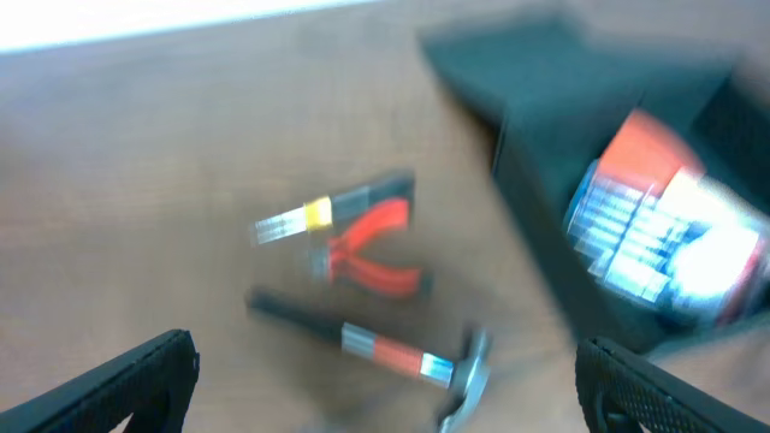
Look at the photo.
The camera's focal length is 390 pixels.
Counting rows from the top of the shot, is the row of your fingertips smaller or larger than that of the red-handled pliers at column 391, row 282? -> larger
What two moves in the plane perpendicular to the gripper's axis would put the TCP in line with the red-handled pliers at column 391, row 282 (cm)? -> right 0.3 cm and down 10.6 cm
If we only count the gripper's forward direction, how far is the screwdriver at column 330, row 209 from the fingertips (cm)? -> 23.7 cm
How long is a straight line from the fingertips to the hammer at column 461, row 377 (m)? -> 0.174 m
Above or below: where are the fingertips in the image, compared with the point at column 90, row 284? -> below
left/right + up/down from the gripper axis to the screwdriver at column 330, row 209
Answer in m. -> left 0.050 m and down 0.072 m
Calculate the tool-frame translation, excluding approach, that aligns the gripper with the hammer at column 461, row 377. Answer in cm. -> right 4.7 cm and down 12.9 cm
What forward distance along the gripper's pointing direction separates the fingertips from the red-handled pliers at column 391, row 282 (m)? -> 0.178 m
